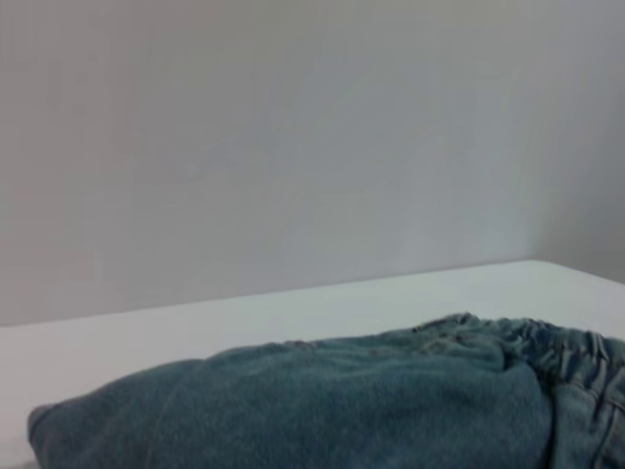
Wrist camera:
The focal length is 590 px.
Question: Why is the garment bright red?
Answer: It isn't red; it's blue.

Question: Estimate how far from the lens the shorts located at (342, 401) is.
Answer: 22.8 cm

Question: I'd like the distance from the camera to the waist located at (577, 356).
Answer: 27.1 cm

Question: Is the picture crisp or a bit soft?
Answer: It is a bit soft and blurry, with fairly dim lighting.

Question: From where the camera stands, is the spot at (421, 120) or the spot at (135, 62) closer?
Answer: the spot at (135, 62)

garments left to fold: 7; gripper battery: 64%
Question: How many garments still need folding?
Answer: 7 garments

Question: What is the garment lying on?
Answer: A plain white surface

